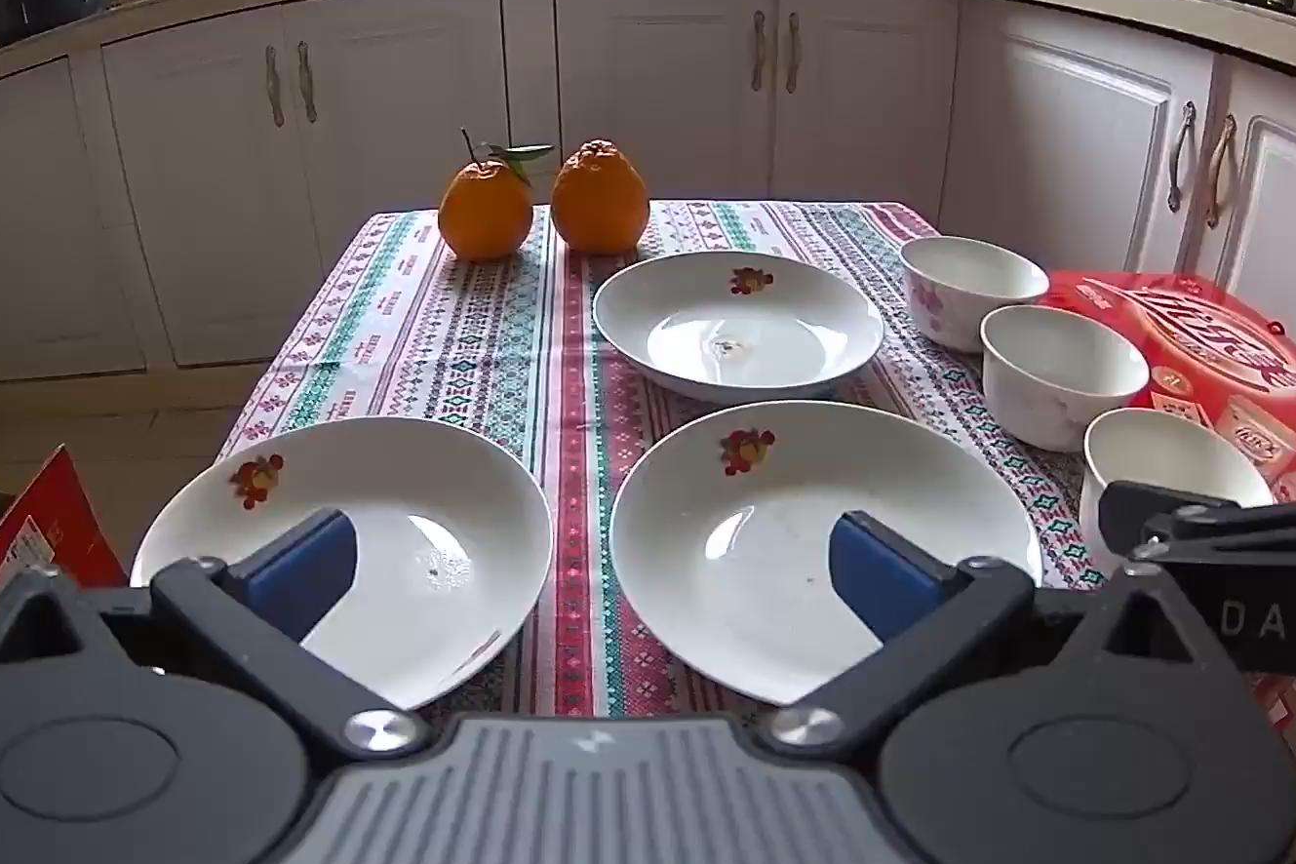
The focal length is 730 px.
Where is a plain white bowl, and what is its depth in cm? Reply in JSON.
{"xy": [1129, 445], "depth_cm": 29.1}
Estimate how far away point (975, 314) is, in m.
0.417
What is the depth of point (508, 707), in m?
0.242
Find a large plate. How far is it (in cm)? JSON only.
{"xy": [712, 326], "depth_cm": 49.2}
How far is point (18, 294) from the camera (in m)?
1.209
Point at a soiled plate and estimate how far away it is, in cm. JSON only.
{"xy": [452, 524], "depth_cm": 31.9}
